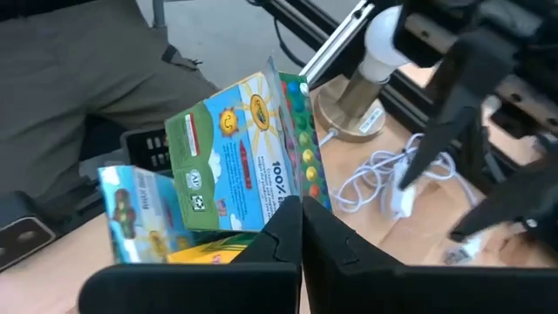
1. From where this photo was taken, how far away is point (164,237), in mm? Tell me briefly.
I'd say 180mm.
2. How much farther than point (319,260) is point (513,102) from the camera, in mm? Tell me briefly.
It's 85mm farther away.
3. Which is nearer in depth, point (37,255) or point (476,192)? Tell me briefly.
Looks like point (37,255).
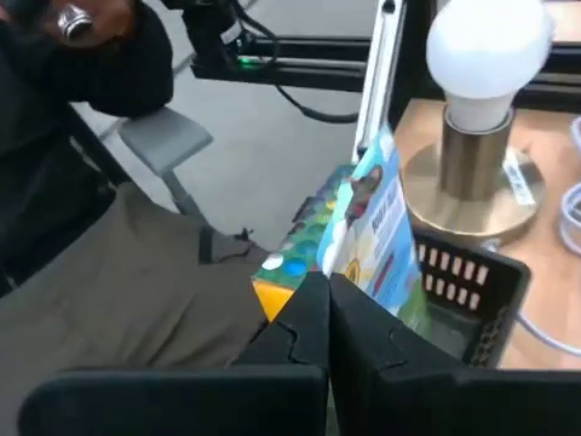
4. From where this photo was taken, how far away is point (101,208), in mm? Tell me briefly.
I'd say 672mm.
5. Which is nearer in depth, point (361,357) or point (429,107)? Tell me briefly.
Looks like point (361,357).
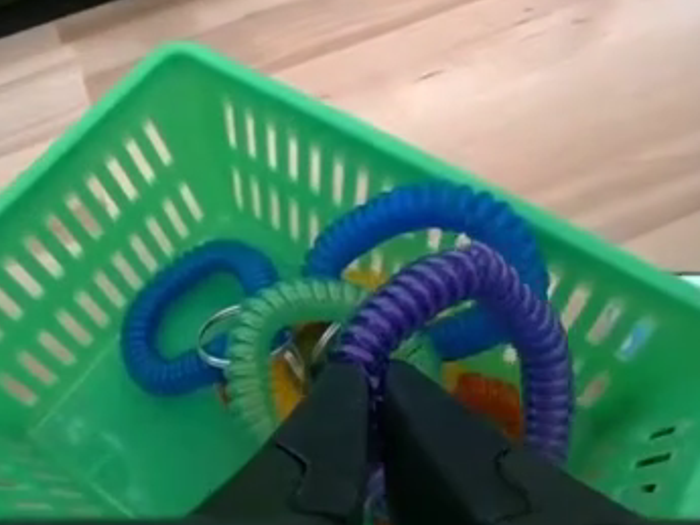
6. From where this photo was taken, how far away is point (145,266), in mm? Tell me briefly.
I'd say 186mm.
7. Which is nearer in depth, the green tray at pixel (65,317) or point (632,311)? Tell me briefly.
Looks like point (632,311).
